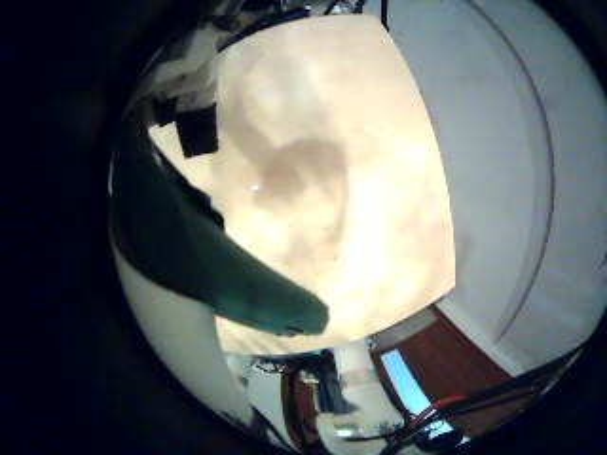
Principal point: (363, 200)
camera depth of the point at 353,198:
23.4 cm
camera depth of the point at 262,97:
18.1 cm
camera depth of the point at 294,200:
21.3 cm
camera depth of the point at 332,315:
24.6 cm
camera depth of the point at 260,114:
18.4 cm
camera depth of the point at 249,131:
18.2 cm
